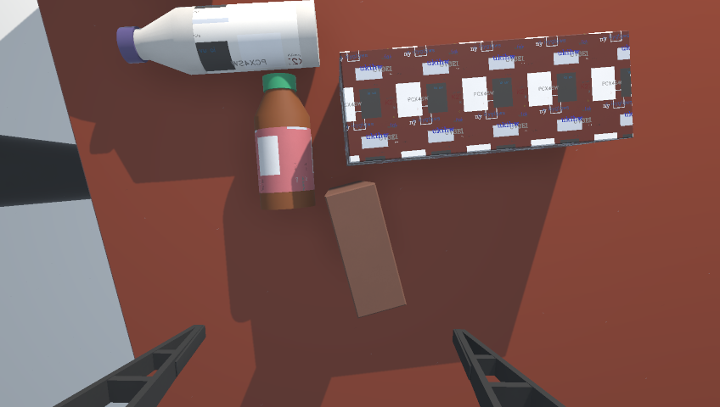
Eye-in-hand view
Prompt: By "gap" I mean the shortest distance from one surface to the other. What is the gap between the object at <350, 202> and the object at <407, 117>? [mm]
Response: 15 millimetres.

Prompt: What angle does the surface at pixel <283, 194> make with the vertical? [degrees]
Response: 88 degrees.

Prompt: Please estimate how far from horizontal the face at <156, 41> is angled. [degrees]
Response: 27 degrees.

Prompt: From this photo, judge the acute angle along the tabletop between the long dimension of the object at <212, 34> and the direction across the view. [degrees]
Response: 4 degrees.

